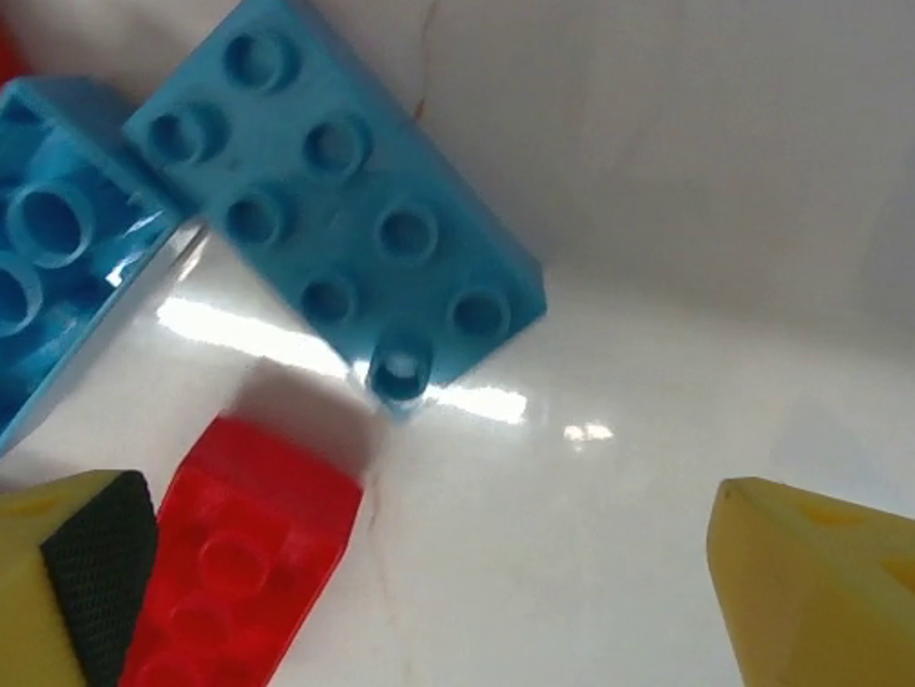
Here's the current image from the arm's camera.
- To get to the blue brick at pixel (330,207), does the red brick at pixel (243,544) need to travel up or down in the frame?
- Up
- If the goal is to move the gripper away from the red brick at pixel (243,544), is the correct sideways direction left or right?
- Right
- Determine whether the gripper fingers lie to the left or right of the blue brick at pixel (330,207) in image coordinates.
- Right
